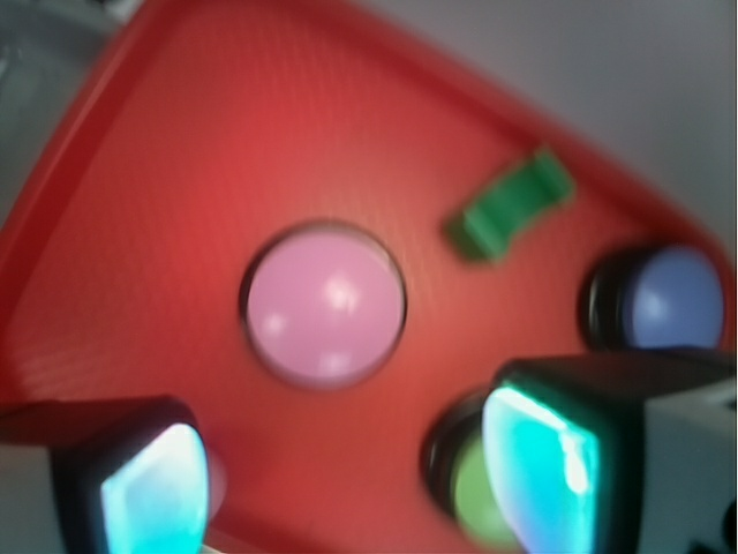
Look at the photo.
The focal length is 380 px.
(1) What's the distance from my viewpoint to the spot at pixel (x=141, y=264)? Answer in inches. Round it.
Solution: Approximately 9 in
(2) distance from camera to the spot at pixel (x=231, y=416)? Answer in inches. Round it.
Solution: Approximately 9 in
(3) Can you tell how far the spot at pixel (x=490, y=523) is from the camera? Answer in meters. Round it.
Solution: Approximately 0.20 m
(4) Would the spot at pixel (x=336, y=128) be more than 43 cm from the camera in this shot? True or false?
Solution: False
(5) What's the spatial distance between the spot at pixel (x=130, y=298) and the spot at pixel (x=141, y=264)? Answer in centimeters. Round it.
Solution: Approximately 2 cm
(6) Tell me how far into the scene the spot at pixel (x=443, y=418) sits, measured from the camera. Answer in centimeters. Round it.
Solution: Approximately 23 cm
